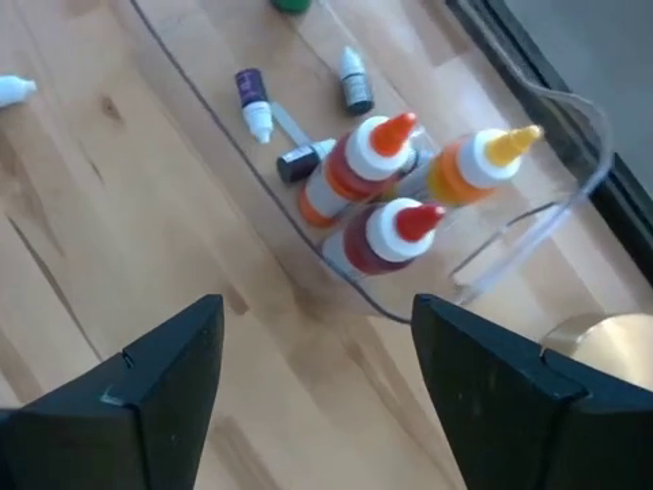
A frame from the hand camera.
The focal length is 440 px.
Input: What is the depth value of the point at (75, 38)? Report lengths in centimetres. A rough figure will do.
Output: 27 centimetres or so.
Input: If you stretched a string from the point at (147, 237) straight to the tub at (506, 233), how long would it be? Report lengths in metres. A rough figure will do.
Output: My estimate is 0.26 metres.
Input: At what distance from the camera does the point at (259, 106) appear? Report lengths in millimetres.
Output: Looks like 285 millimetres.
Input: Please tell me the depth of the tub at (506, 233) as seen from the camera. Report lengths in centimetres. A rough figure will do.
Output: The camera is 34 centimetres from the tub at (506, 233).
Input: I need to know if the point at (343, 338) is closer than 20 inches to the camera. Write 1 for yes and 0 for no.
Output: 1
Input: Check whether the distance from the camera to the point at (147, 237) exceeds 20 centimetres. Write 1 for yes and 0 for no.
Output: 1
